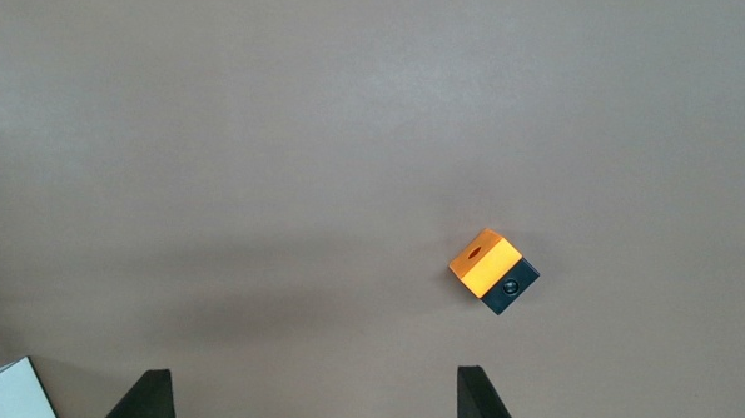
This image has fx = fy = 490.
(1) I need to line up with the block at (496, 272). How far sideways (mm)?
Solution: 190 millimeters to the right
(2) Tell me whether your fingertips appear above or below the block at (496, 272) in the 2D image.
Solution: below
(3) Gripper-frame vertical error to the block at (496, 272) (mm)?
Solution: 73 millimeters down
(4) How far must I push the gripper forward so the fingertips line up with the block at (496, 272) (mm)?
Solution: 396 millimeters
